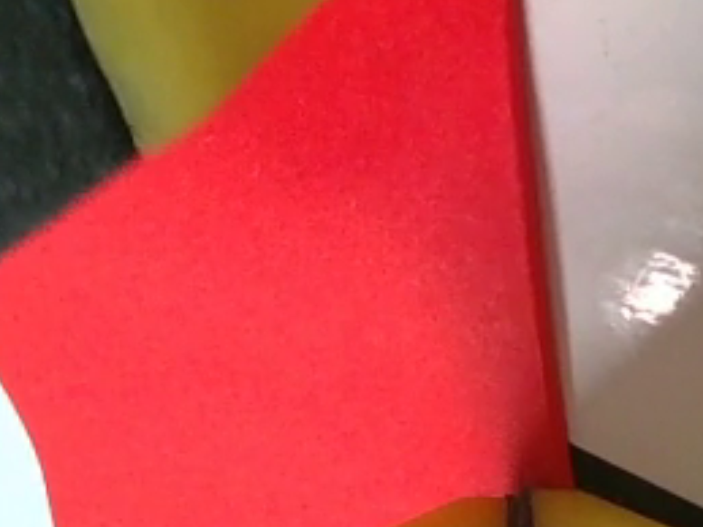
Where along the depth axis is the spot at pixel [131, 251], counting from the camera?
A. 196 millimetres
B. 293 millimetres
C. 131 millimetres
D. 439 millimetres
C
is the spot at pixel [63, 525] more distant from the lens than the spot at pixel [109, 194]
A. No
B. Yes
B
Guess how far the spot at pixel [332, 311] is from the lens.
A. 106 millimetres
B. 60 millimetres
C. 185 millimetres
A
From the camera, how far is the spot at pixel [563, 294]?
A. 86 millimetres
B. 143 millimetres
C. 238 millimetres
A
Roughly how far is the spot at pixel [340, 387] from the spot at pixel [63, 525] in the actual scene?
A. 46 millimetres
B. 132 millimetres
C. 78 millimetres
C
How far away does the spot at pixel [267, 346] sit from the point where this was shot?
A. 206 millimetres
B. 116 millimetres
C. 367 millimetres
B
